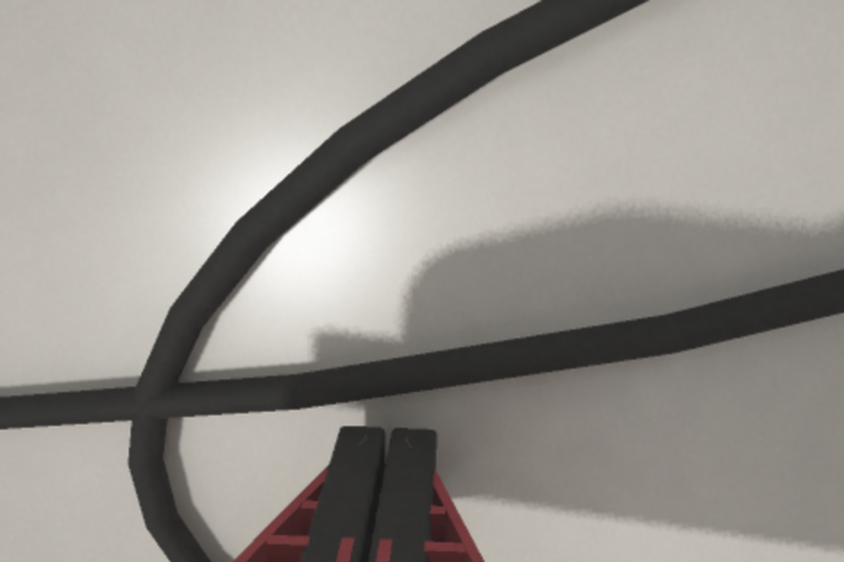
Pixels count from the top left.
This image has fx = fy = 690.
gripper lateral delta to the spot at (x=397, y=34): Right 0.3 cm.
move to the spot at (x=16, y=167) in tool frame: Left 5.8 cm / up 4.6 cm / forward 1.6 cm.
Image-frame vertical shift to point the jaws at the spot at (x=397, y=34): Up.
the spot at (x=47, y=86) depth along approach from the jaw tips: 1.6 cm.
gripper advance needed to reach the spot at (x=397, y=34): 1.0 cm.
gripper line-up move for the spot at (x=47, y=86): Left 5.0 cm / up 5.8 cm.
